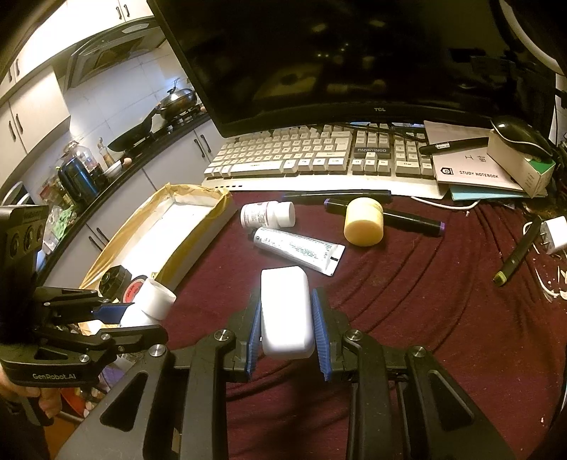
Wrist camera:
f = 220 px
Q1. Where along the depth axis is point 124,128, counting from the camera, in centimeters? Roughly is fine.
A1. 106cm

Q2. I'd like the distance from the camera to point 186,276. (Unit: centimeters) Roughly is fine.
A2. 26cm

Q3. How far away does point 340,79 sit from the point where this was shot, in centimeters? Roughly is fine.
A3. 28cm

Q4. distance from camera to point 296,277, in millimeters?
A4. 115mm

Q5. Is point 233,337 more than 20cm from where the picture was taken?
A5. no

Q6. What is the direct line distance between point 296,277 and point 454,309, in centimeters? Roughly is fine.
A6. 14cm

